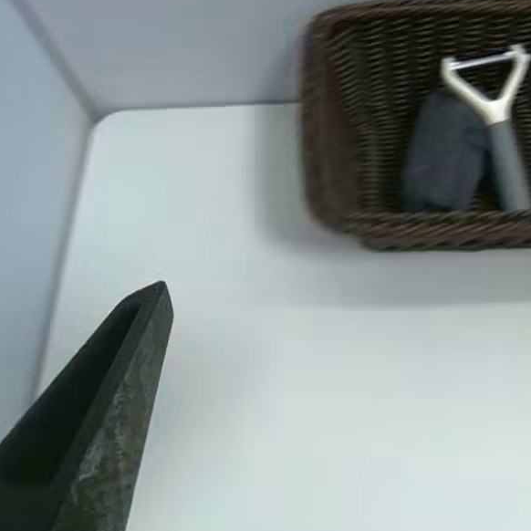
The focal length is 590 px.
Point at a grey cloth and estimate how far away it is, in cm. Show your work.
Position in the image: (449, 141)
Endpoints: (409, 145), (484, 166)
Size in pixels = sqrt((484 - 409)**2 + (166 - 145)**2) = 78 px
Real size ~ 5.9 cm
Depth = focal length * real size / size in pixels = 590 * 5.9 / 78 = 44.6 cm
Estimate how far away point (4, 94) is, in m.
0.43
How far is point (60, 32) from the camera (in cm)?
47.9
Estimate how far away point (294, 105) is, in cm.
55.5
